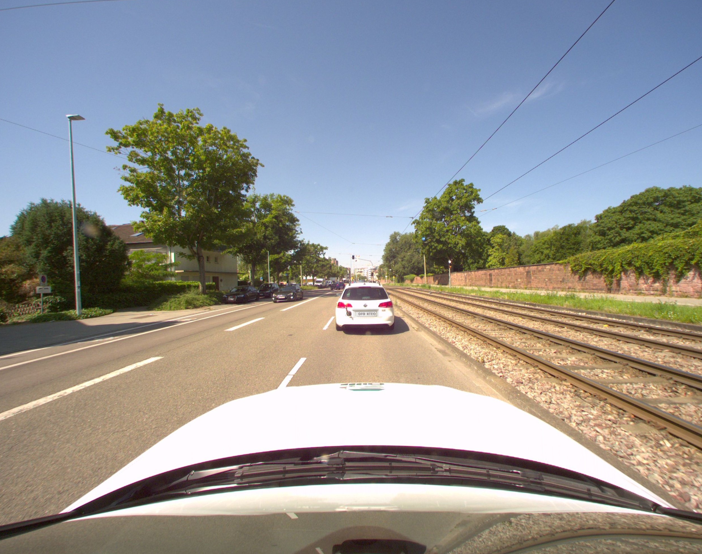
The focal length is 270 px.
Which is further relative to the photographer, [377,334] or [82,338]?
[82,338]

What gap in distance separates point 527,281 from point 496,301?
30.3ft

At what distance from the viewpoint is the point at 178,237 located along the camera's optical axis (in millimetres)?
20615

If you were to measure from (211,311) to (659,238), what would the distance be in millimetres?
25096

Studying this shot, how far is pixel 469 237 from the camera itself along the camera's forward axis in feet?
148

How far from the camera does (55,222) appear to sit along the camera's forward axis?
15798mm

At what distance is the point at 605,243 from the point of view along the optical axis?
55.7 meters

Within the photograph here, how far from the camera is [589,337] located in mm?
6497

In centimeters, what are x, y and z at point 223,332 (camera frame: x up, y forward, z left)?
(-166, 830, 381)

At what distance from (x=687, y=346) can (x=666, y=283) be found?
11614 millimetres

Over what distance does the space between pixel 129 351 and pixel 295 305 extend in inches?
444

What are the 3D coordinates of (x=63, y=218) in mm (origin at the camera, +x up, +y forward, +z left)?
(3236, 15831, 16146)

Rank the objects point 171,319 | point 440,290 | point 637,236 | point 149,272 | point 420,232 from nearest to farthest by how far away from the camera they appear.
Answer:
point 171,319, point 149,272, point 440,290, point 420,232, point 637,236

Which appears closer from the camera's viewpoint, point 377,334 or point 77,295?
point 377,334

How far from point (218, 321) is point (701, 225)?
2221 centimetres

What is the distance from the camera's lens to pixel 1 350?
26.3 ft

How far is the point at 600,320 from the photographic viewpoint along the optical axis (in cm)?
845

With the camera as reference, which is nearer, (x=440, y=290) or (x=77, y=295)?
(x=77, y=295)

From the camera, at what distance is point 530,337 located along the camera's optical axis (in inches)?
271

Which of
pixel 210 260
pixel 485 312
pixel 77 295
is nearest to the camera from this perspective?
pixel 485 312

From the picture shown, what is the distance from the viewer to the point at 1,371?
5647mm

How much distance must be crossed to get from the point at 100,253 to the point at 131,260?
3159mm

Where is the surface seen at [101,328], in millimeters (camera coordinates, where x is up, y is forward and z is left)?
(-2088, 11430, 10168)
